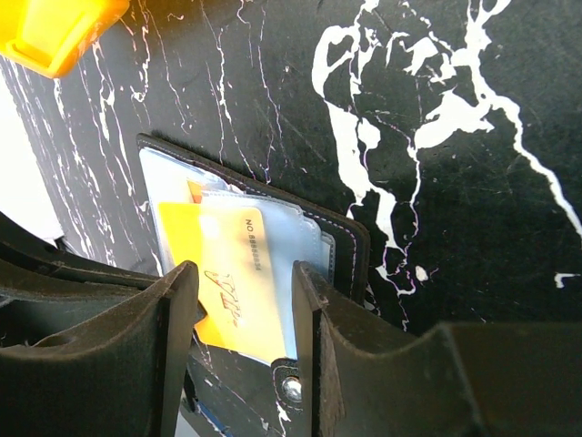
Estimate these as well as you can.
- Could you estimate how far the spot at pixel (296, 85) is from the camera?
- Maybe 12.7 cm.
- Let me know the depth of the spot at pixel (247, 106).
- I'd estimate 14.9 cm.
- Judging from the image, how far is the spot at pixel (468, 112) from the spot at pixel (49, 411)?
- They're about 9.7 cm apart.
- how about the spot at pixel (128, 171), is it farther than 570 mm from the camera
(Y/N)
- N
